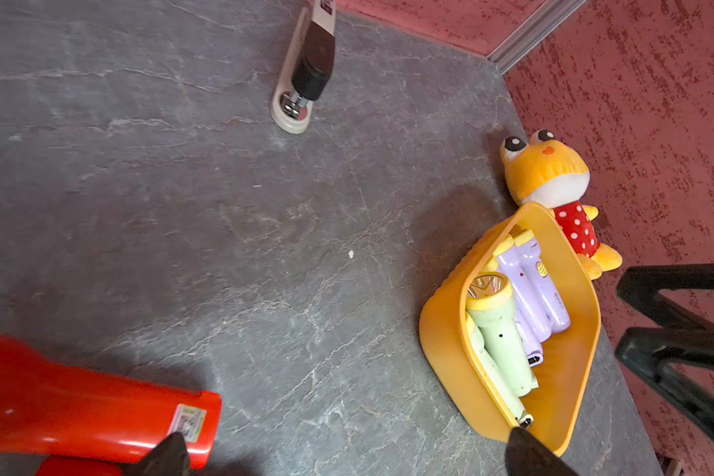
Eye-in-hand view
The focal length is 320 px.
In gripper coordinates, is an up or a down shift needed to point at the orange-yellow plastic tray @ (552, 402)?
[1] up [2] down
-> 2
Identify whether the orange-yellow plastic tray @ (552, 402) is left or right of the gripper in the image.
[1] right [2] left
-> 1
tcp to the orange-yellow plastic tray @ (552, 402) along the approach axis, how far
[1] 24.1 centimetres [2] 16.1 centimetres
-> 2
